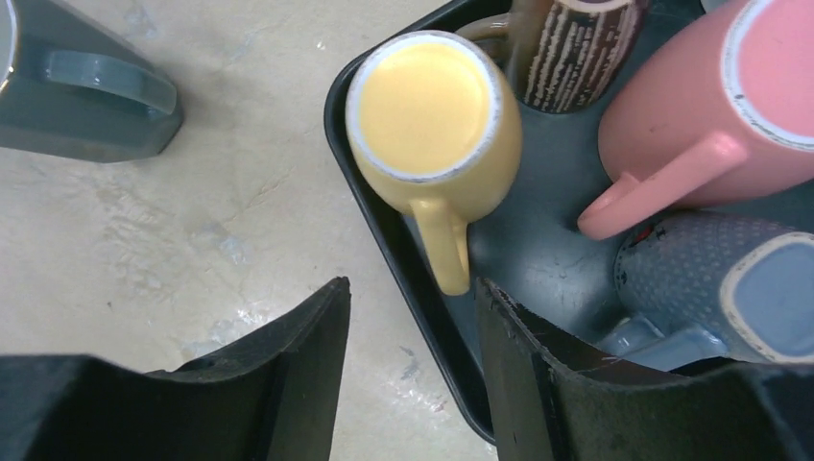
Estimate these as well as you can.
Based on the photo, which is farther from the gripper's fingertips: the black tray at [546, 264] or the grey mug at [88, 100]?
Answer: The grey mug.
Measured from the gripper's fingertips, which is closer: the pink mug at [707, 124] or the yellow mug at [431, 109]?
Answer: The yellow mug.
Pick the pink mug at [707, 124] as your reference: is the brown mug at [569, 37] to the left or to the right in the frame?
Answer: Left.
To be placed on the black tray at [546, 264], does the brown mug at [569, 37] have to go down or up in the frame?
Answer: Down.
